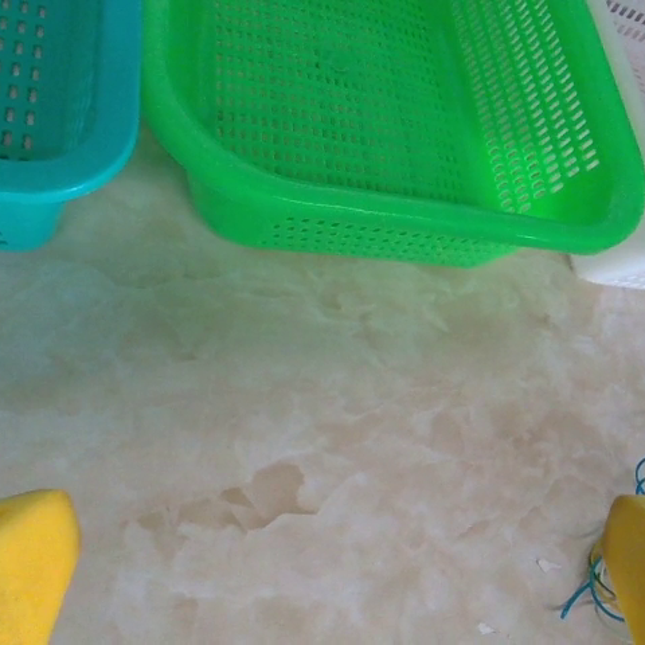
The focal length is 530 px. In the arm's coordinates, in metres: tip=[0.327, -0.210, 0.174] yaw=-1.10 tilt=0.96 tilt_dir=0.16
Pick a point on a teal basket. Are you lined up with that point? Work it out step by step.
Teal basket: pixel (27, 83)
Spot straight below the gripper: (190, 550)
Offset right in the image ≈ -0.114 m
Offset up in the image ≈ 0.222 m
Image right, in the arm's axes = (cos(yaw), sin(yaw)) = (cos(-1.10), sin(-1.10)) = (0.454, -0.891)
Image up, in the arm's axes = (-sin(yaw), cos(yaw)) = (0.891, 0.454)
Move = offset right · image right + offset up · image up = -0.114 · (0.454, -0.891) + 0.222 · (0.891, 0.454) = (0.146, 0.202) m
New position = tip + move = (0.327, -0.210) + (0.146, 0.202) = (0.473, -0.008) m
Length of the move = √(0.146² + 0.202²) = 0.249 m
Lined up (within 0.02 m)? 0.249 ≥ 0.02, so no
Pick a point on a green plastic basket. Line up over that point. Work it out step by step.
Green plastic basket: pixel (418, 131)
Spot straight below the gripper: (190, 550)
Offset right in the image ≈ 0.119 m
Offset up in the image ≈ 0.274 m
Image right, in the arm's axes = (cos(yaw), sin(yaw)) = (cos(-1.10), sin(-1.10)) = (0.454, -0.891)
Image up, in the arm's axes = (-sin(yaw), cos(yaw)) = (0.891, 0.454)
Move = offset right · image right + offset up · image up = 0.119 · (0.454, -0.891) + 0.274 · (0.891, 0.454) = (0.298, 0.018) m
New position = tip + move = (0.327, -0.210) + (0.298, 0.018) = (0.625, -0.192) m
Length of the move = √(0.298² + 0.018²) = 0.299 m
Already lined up (within 0.02 m)? 0.299 ≥ 0.02, so no
